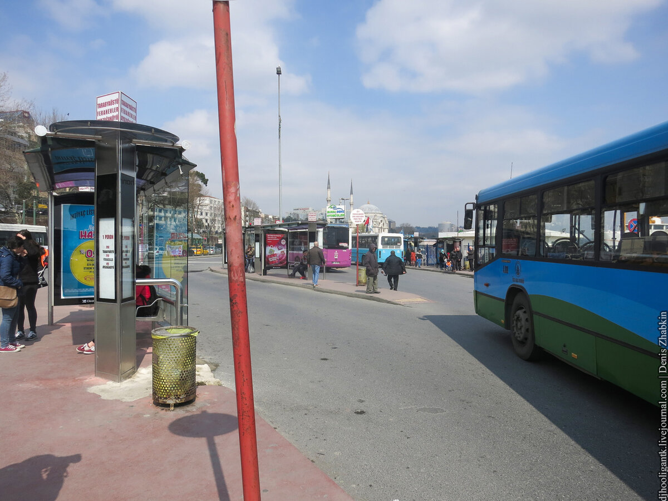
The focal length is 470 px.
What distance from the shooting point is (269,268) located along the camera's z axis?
2559 centimetres

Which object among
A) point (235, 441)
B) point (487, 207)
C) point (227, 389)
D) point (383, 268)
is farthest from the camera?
point (383, 268)

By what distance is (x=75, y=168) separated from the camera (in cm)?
773

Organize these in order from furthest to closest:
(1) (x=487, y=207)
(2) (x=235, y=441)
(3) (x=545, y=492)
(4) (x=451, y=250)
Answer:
1. (4) (x=451, y=250)
2. (1) (x=487, y=207)
3. (2) (x=235, y=441)
4. (3) (x=545, y=492)

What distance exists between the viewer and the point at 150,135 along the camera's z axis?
6023 millimetres

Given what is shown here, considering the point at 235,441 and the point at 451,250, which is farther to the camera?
the point at 451,250

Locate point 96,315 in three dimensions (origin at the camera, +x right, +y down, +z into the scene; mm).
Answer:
(-3082, 847, 6105)

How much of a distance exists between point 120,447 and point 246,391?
8.18ft

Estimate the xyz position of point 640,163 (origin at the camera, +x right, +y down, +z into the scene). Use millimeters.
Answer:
(3050, -867, 4691)

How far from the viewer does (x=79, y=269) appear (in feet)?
29.0

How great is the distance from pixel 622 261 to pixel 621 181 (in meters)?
0.88

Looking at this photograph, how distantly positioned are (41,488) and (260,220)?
101 ft

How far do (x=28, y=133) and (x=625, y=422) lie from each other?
117 ft

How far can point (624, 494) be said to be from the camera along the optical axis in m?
3.49

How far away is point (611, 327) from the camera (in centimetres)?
490

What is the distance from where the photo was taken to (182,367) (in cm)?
507

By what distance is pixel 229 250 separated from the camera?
227 centimetres

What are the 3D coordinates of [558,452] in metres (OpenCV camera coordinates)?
(1.99, 1.80, 4.19)

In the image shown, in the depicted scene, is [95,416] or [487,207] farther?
[487,207]

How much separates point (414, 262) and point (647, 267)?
1435 inches

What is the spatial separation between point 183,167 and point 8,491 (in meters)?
4.69

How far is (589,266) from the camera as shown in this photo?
17.8 feet

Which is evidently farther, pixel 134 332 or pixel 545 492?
pixel 134 332
